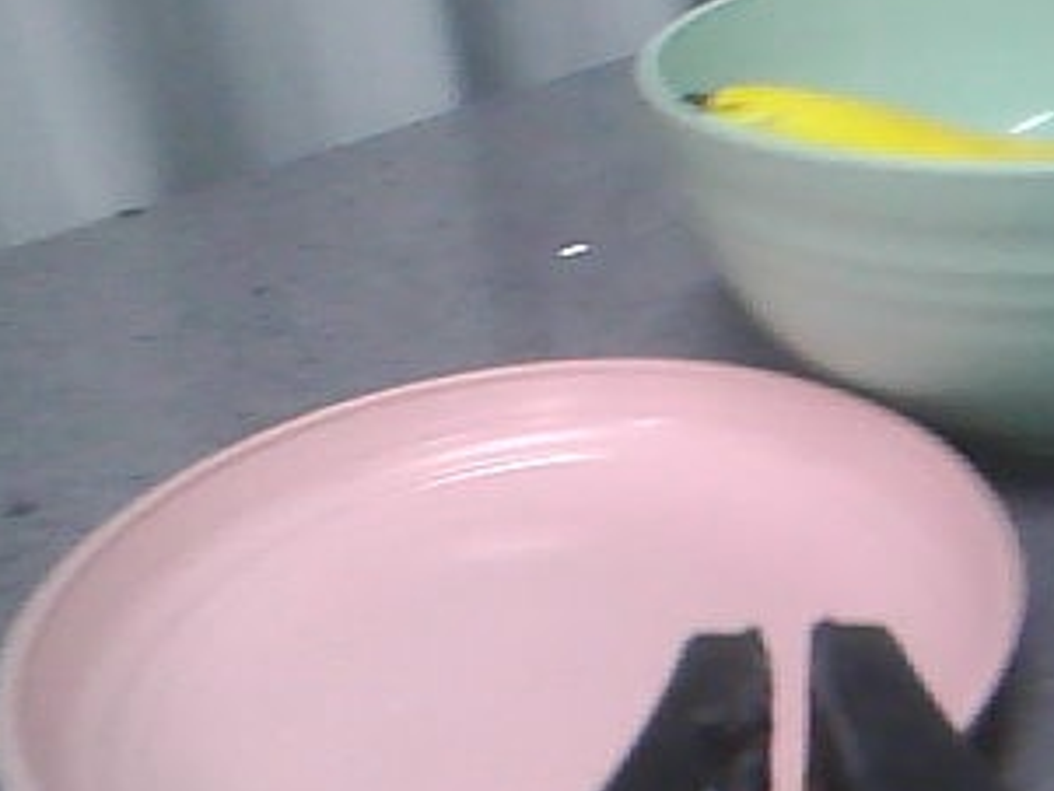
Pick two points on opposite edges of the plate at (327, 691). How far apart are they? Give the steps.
Real size ≈ 19.3 cm
Opposite edges: (1, 786), (1012, 529)
Apparent size = √((1012 - 1)² + (786 - 529)²) = 1043 px
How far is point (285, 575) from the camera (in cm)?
39.1
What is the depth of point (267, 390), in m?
0.493
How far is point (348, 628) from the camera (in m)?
0.372
